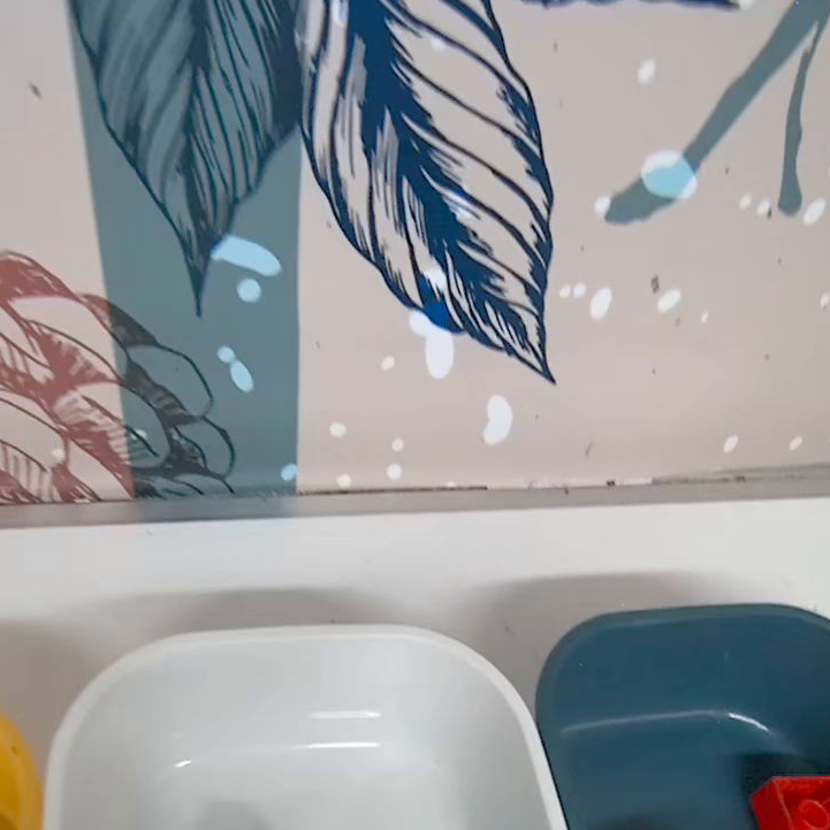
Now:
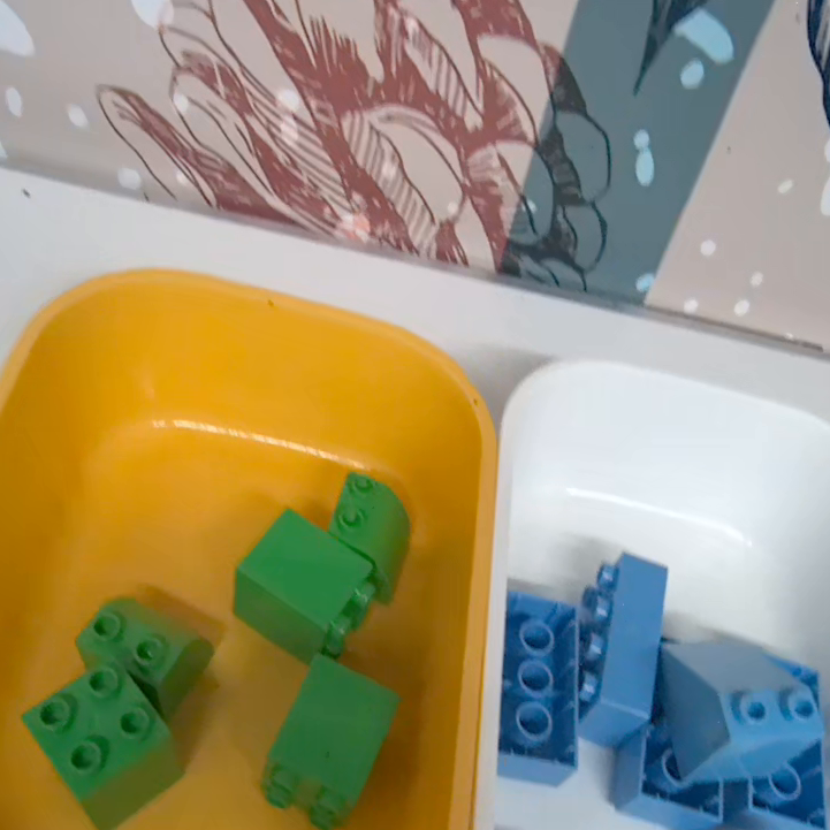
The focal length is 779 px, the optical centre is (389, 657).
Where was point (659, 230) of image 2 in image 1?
[282, 426]
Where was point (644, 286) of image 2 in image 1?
[289, 475]
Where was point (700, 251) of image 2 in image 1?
[332, 434]
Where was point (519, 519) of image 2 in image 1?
[139, 820]
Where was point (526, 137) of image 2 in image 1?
[106, 376]
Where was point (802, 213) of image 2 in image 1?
[415, 381]
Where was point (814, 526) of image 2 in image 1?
[459, 734]
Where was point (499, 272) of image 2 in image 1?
[135, 497]
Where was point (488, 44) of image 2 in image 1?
[23, 305]
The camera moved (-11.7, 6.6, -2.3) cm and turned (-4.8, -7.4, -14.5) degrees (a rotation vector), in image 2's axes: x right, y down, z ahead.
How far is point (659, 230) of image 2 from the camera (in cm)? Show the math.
In image 1: (282, 426)
Lens distortion: small, but non-square pixels can throw off triangulation
Depth by eye ≈ 42.3 cm
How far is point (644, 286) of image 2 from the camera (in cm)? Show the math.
In image 1: (289, 475)
Lens distortion: small, but non-square pixels can throw off triangulation
Depth by eye ≈ 44.8 cm
